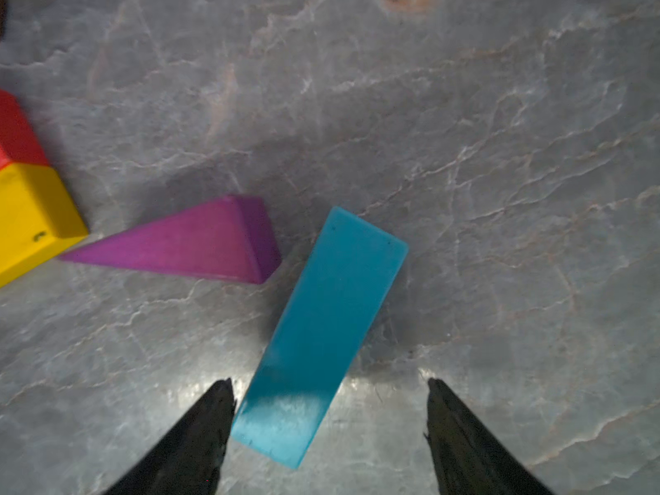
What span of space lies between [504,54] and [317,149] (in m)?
0.074

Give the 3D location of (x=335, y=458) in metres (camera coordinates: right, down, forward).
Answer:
(0.002, 0.084, 0.120)

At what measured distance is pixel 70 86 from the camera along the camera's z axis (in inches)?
4.05

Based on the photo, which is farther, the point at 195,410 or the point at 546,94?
the point at 546,94

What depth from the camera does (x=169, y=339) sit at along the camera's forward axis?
11.5cm

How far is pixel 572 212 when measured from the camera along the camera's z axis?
10.7 cm

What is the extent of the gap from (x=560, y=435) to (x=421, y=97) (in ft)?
0.455

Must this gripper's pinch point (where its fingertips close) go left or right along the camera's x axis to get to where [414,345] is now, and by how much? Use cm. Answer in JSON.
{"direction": "right", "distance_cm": 3.6}

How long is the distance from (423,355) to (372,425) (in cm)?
3.5

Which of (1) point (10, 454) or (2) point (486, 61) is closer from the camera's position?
(2) point (486, 61)

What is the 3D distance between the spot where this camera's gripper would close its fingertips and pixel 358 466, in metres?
0.047

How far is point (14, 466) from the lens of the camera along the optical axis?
123mm

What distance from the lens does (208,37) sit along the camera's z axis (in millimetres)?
100

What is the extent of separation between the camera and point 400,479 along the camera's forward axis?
12.1cm

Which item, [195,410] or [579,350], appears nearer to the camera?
[195,410]

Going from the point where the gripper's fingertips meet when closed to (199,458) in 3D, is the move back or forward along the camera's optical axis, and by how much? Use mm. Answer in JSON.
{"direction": "back", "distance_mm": 21}

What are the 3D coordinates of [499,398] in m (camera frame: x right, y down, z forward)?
(0.069, 0.057, 0.116)

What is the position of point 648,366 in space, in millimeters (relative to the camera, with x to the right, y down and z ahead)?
(126, 44, 114)

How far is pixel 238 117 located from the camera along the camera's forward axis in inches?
4.08

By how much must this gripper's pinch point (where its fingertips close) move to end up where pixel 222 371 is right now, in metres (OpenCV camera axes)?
(-0.044, -0.001, 0.020)

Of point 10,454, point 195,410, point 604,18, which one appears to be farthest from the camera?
point 10,454

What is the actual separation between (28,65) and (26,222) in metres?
0.058

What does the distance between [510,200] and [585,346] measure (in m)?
0.063

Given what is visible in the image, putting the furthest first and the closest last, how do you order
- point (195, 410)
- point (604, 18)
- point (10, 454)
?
point (10, 454)
point (604, 18)
point (195, 410)

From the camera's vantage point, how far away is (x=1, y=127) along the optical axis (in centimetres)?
9.4

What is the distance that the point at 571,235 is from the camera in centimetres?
10.8
